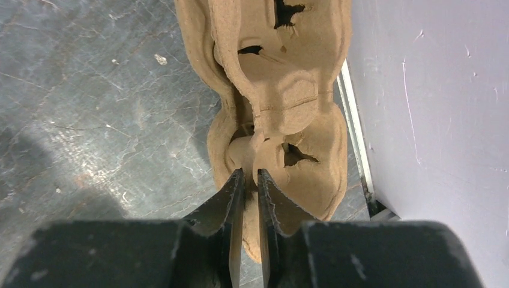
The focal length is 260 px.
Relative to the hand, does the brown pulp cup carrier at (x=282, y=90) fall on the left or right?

Looks like right.

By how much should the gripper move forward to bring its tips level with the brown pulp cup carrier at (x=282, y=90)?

Approx. 3.6 cm.

